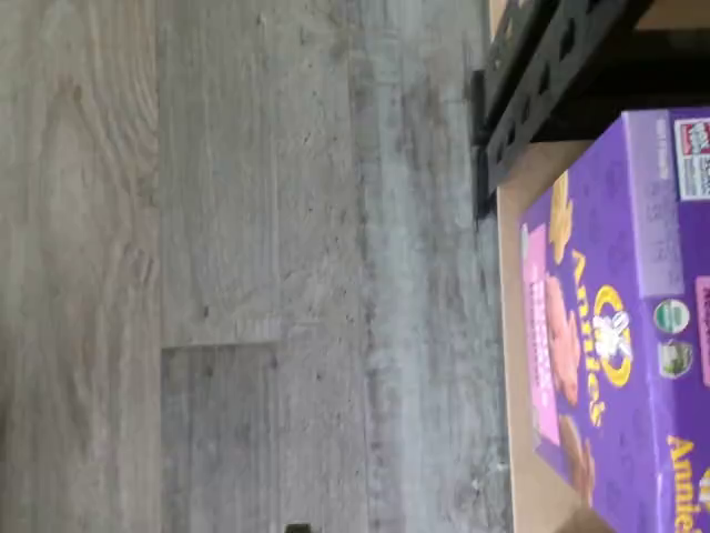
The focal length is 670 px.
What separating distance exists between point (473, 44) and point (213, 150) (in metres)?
0.206

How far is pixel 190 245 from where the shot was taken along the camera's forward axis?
484 mm

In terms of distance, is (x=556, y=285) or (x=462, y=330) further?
(x=462, y=330)

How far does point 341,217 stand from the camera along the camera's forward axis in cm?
48.4

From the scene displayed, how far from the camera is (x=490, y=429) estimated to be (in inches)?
18.33

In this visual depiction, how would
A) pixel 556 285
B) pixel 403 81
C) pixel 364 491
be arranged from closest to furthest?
1. pixel 556 285
2. pixel 364 491
3. pixel 403 81

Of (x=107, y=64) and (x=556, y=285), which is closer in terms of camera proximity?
(x=556, y=285)

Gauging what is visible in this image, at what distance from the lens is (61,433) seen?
18.51 inches

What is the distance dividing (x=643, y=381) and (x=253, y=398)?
314 millimetres

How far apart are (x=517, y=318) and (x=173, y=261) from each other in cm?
24.6

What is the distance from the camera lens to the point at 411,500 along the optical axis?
0.460m

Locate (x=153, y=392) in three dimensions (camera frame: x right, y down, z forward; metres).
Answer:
(-0.148, 0.080, 0.472)

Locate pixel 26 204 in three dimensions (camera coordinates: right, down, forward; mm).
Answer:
(-246, -54, 490)

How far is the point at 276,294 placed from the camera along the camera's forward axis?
18.82 inches

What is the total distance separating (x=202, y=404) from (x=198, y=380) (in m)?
0.017

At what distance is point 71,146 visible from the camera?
19.45 inches

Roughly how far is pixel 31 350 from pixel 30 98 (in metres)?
0.186

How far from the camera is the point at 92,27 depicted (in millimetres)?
503

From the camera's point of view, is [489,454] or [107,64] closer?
[489,454]

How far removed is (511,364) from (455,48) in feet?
0.793

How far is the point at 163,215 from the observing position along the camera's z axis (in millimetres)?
487

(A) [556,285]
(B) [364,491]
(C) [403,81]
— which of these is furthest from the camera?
(C) [403,81]

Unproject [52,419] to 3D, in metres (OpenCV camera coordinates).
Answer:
(-0.218, 0.098, 0.471)
